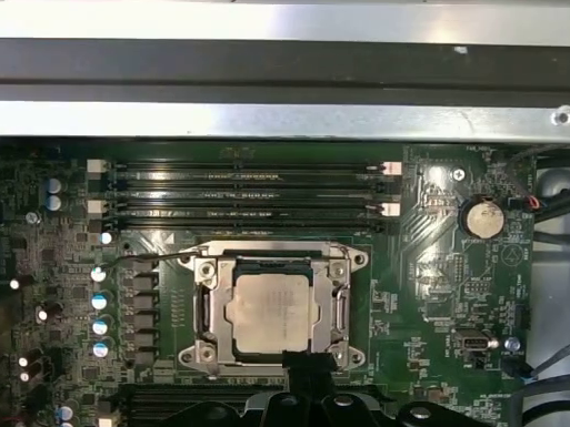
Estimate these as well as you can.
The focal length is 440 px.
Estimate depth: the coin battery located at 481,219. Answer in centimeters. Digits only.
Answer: 23.6
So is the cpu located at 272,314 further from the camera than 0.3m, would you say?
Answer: no
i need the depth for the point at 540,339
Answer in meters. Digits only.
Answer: 0.265
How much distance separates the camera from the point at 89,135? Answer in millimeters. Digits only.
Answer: 87
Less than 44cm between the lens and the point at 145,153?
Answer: yes
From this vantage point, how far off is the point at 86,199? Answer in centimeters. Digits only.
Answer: 23.5
